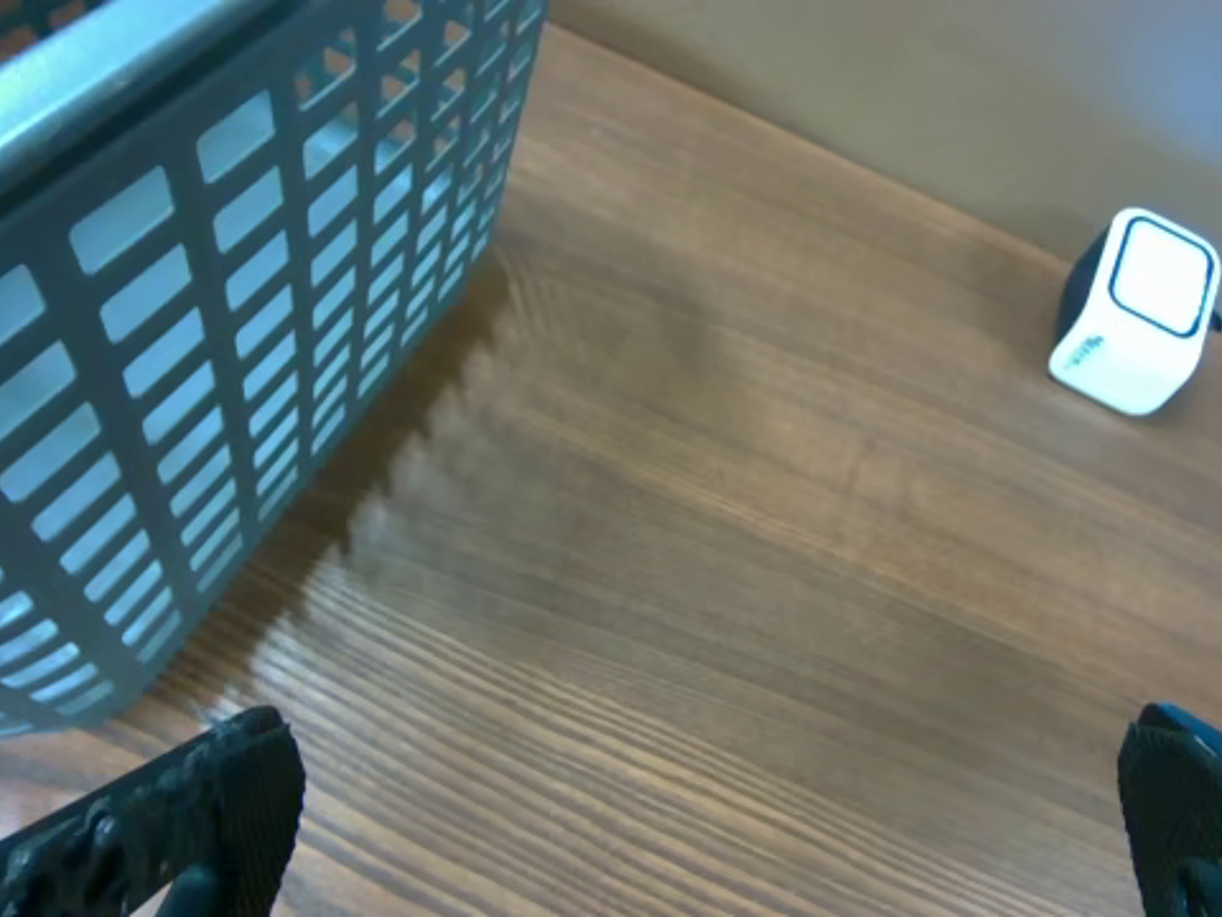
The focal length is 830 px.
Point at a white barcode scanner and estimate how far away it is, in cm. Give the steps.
Position in the image: (1139, 294)
Endpoints: (1097, 400), (1177, 224)
Size in the image = √((1177 - 1097)² + (400 - 224)²) = 193 px
Actual size ≈ 14.2 cm
Depth = focal length · actual size / size in the image = 830 · 14.2 / 193 = 61.1 cm
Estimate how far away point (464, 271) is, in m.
0.442
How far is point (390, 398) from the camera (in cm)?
44.1
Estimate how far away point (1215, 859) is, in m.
0.079
